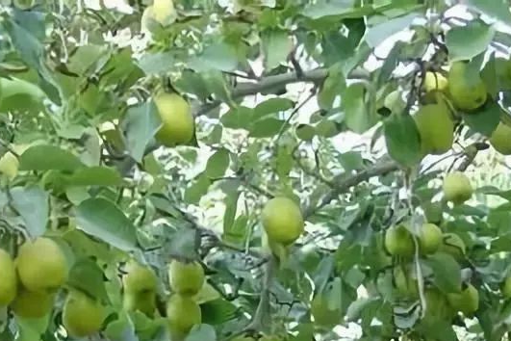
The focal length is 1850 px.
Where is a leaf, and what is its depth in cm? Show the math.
Position in the image: (48, 159)
Edges: (20, 158), (82, 162)
Apparent span = √((82 - 20)² + (162 - 158)²) = 62 px
Real span ≈ 7.6 cm
Distance from the camera = focal length · real span / apparent span = 1850 · 7.6 / 62 = 226.8 cm
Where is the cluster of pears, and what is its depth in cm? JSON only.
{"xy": [33, 285], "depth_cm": 227.0}
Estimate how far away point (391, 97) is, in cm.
274.2
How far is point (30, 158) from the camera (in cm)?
227.6
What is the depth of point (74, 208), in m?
2.334
